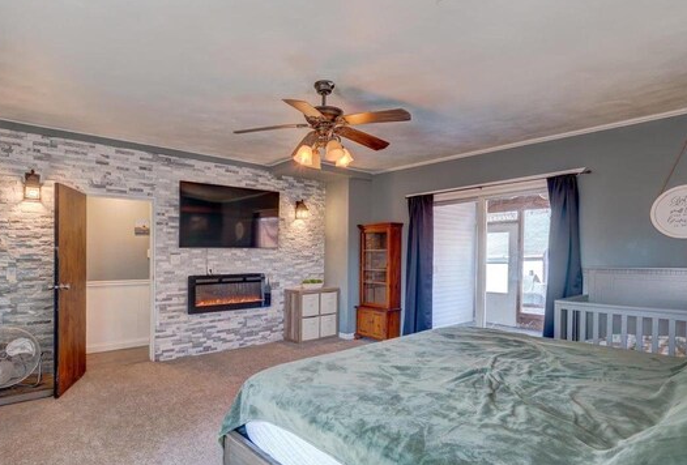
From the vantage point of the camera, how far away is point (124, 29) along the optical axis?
2.23m

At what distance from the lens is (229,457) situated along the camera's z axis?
1.95 meters

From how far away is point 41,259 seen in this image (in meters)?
3.86

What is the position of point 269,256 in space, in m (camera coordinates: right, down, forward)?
(-1.09, 0.36, 5.73)

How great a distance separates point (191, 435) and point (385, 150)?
3.67m

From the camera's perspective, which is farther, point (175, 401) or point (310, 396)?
point (175, 401)

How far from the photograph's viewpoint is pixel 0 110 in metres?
3.43

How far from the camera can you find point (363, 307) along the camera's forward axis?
19.8 feet

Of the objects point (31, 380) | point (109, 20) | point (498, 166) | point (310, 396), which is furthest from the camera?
point (498, 166)

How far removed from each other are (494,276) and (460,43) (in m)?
3.51

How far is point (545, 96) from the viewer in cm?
336

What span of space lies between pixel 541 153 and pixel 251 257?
3779 mm

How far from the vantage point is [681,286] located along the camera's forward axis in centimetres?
367

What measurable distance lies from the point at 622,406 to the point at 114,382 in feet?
13.7

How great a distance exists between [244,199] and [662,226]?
179 inches

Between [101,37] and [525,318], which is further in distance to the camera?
[525,318]

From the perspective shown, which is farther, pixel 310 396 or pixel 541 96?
pixel 541 96

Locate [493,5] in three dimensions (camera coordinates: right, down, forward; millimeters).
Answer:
(746, -1142, 2144)

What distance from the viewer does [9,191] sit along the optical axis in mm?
3703

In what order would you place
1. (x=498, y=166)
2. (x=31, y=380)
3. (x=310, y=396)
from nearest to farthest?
1. (x=310, y=396)
2. (x=31, y=380)
3. (x=498, y=166)

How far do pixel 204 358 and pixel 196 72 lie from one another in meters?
3.41

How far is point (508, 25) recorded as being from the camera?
2321mm

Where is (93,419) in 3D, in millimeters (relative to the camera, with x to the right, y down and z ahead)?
(-1994, 1493, 2990)
